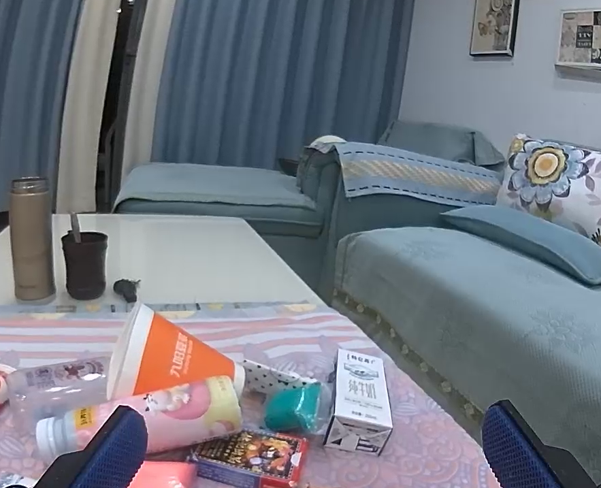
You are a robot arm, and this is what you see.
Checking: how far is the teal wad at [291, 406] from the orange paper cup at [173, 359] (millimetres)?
approx. 112 mm
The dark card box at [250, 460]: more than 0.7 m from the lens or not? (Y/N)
N
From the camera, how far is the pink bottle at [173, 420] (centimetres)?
approx. 28.6 cm
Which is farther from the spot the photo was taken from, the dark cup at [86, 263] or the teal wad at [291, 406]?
the dark cup
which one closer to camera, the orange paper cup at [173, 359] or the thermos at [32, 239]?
the orange paper cup
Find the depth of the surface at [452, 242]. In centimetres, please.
approx. 111.8 cm
